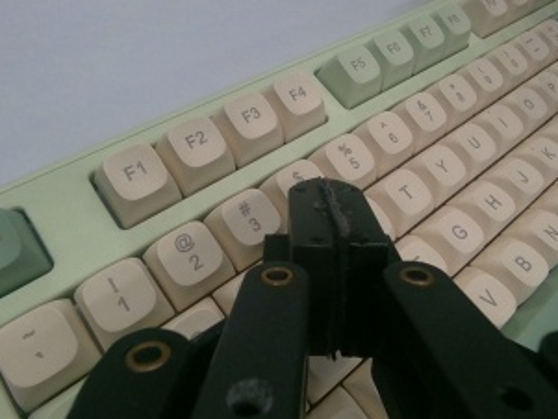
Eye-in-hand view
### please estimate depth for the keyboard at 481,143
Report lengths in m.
0.141 m

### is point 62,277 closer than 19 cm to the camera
yes

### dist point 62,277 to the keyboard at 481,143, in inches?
5.4 in

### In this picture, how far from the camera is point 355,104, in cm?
14.3 cm

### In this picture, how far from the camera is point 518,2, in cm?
18.1 cm

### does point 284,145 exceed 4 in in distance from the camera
yes

